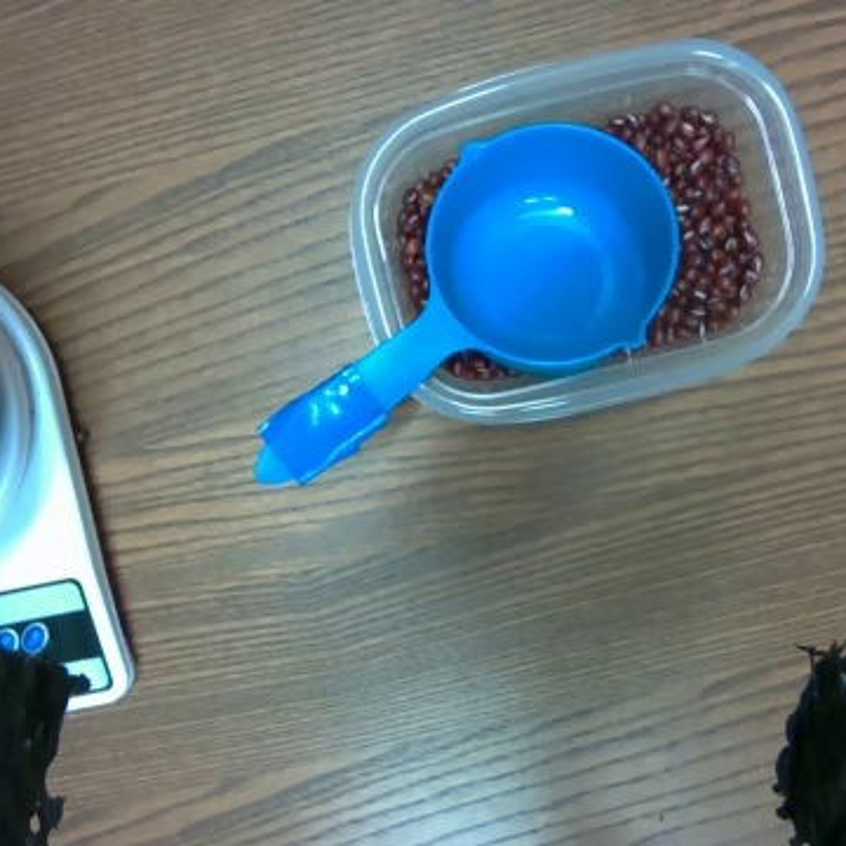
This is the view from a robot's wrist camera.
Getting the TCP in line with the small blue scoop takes 4.6 cm right and 0.6 cm up.
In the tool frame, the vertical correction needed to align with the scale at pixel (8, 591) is 13.7 cm down.
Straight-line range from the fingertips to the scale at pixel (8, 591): 30.7 cm.
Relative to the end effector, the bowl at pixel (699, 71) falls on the right.
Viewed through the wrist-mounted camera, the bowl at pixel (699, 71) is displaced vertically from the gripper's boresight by 7.2 cm up.
